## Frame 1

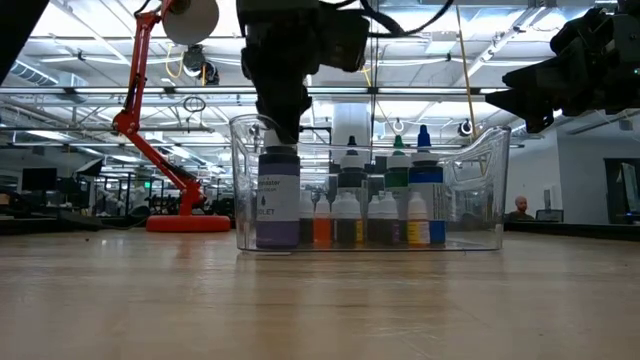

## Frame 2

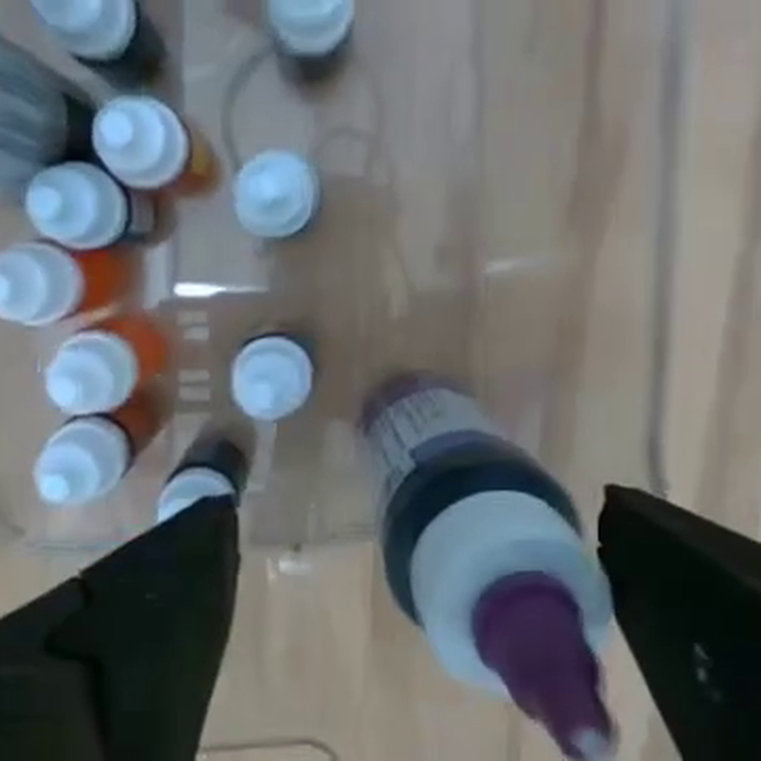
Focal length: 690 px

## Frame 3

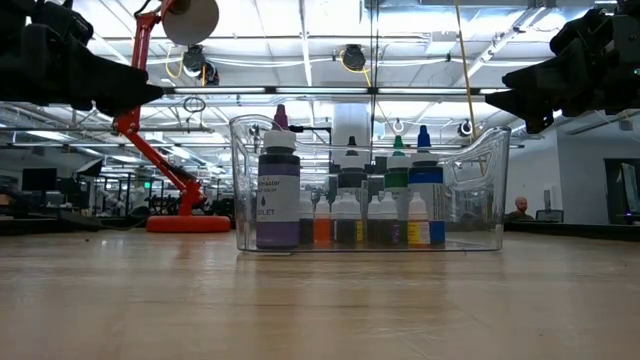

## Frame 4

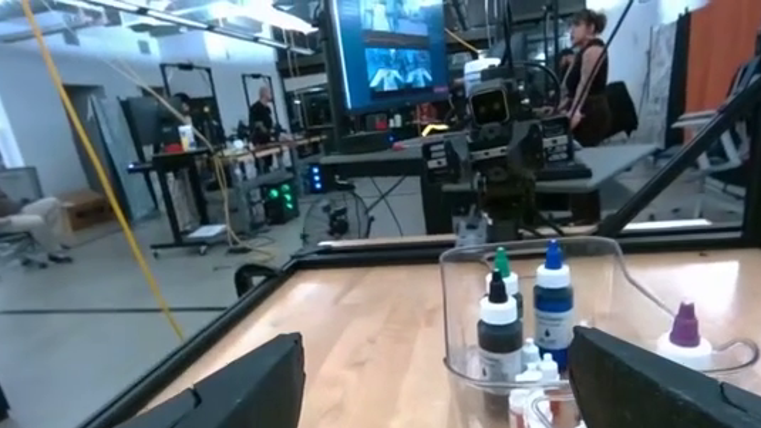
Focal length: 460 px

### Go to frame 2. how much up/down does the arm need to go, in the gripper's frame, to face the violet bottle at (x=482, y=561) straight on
To line the gripper up with the violet bottle at (x=482, y=561) in its own frame, it must move 0.2 centimeters down.

